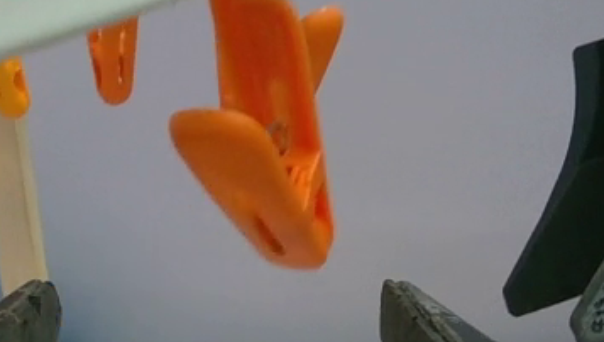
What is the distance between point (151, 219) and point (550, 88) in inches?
15.13

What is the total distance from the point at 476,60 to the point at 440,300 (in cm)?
23.6

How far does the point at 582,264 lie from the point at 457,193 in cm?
37.3

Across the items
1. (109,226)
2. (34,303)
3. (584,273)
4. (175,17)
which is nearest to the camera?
(34,303)

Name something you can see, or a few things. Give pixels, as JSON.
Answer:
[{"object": "orange clip", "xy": [256, 137]}]

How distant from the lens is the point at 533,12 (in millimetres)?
628

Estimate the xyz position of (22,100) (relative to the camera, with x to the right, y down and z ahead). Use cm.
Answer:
(-13.2, -3.3, 33.5)

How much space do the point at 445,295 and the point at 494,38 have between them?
24.9 cm

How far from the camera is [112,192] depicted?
712 mm

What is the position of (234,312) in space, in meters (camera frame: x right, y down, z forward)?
(-0.072, 0.147, 0.751)

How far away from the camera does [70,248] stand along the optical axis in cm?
73.8

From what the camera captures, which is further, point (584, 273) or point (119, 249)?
point (119, 249)

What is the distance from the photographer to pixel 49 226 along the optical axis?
0.73 meters

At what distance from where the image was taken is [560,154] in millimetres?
668

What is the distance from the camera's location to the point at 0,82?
322 millimetres

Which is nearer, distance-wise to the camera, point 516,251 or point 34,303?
point 34,303

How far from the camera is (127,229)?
0.73m

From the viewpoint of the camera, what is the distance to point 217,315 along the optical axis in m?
0.75
